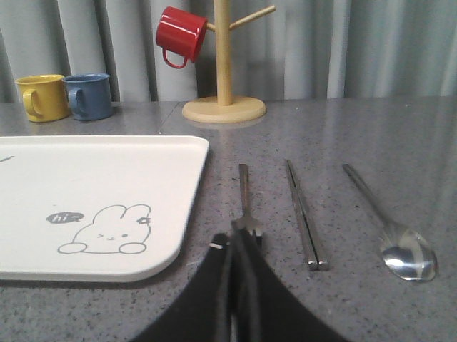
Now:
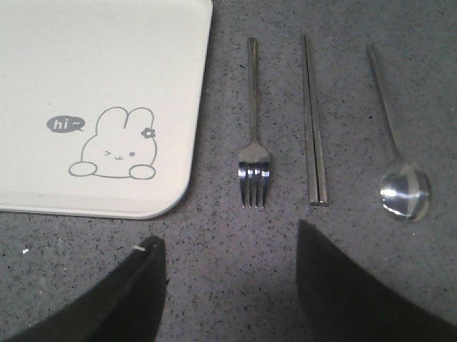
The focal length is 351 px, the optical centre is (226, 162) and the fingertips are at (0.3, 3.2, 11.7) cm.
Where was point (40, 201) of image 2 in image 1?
[20, 273]
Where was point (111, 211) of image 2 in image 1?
[93, 279]
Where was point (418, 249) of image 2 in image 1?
[437, 304]
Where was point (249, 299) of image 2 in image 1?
out of view
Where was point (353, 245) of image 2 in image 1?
[364, 303]
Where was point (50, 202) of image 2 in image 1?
[30, 273]
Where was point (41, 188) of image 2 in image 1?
[25, 263]
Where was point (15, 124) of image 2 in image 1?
[16, 219]
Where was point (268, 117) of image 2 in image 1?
[259, 208]
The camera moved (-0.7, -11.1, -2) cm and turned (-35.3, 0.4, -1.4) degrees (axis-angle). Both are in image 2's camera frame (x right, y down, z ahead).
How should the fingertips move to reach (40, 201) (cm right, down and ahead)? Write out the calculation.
In image 1: (20, 273)
Lens distortion: small
Corrected for the turn = (20, 273) rotated by (35.3, -0.4, 1.4) degrees = (16, 44)
Shift in y = 44 - 201 = -157 px
Pixels from centre = 44 - 162 = -118 px
Depth = (focal length * move down - pixels from centre * move ahead) / shift = (351 * (-11.1) - (-118) * (-2)) / (-157) = (-3896.1 - 236) / (-157) = -4132.1 / (-157) = 26.3 cm
Right of the camera: about -13.7 cm
Down from the camera: about 2.9 cm
From the fingertips = (right, down, depth) - fingertips = (-13.7, 2.9, 26.3) - (0.3, 3.2, 11.7) = (-14.0, -0.3, 14.6) cm
Between the fingers? no
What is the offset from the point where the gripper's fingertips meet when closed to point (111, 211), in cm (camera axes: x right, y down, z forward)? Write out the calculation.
In image 1: (93, 279)
Lens distortion: small
Corrected for the turn = (93, 279) rotated by (35.3, -0.4, 1.4) degrees = (91, 52)
Shift in y = 52 - 211 = -159 px
Pixels from centre = 52 - 162 = -110 px
Depth = (focal length * move down - pixels from centre * move ahead) / shift = (351 * (-11.1) - (-110) * (-2)) / (-159) = (-3896.1 - 220) / (-159) = -4116.1 / (-159) = 25.9 cm
Right of the camera = (x - centre x) * depth / focal length = (111 - 226) * 25.9 / 351 = -8.5 cm
Down from the camera = (y - centre y) * depth / focal length = (211 - 162) * 25.9 / 351 = 3.6 cm
From the fingertips = (right, down, depth) - fingertips = (-8.5, 3.6, 25.9) - (0.3, 3.2, 11.7) = (-8.8, 0.4, 14.2) cm
Between the fingers? no
